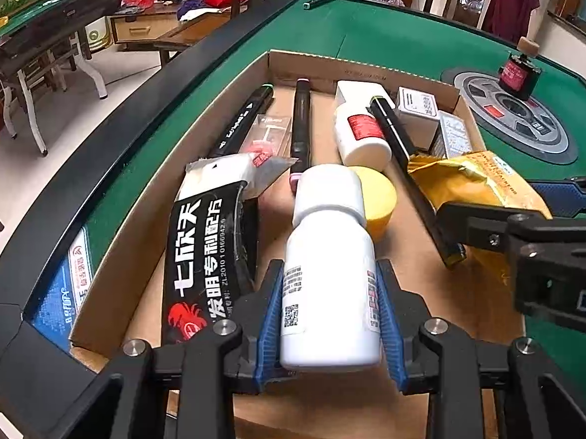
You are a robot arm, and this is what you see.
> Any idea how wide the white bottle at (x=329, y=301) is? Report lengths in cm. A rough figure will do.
3cm
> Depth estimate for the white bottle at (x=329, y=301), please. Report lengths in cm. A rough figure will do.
9cm
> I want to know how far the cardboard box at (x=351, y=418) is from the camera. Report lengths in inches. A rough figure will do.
4in
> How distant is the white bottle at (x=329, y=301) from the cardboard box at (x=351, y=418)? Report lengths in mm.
77mm
